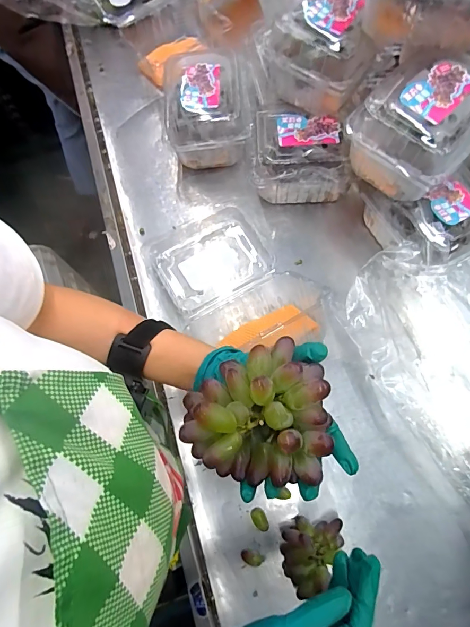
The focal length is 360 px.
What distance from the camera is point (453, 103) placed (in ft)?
1.403

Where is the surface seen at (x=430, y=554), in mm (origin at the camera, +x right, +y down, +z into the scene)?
(246, 303, 435)

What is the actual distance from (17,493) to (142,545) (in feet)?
0.235

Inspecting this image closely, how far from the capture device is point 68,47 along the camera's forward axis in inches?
30.42

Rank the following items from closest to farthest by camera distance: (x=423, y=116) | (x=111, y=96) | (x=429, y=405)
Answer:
(x=423, y=116)
(x=429, y=405)
(x=111, y=96)

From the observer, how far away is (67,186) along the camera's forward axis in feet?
5.744

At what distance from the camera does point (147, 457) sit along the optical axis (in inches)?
9.00

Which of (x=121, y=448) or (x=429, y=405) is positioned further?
(x=429, y=405)

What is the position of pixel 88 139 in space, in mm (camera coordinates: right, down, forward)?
(-265, -315, 682)

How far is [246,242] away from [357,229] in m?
0.191

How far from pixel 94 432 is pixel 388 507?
0.423 metres

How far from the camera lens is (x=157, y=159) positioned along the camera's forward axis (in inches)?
26.94

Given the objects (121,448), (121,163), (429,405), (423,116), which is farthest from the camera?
(121,163)

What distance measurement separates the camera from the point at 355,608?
25.0 centimetres

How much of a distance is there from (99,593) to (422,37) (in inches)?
24.89

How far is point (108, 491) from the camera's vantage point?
19.0 centimetres

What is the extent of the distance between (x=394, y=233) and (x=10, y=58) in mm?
996

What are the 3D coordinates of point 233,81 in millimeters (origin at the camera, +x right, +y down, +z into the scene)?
(-2, -375, 602)

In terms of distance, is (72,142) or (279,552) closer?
(279,552)

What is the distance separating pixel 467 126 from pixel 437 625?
597mm

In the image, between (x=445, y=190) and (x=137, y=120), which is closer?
(x=445, y=190)

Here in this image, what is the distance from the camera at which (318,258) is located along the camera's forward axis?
1.956ft

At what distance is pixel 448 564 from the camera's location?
43.3 cm
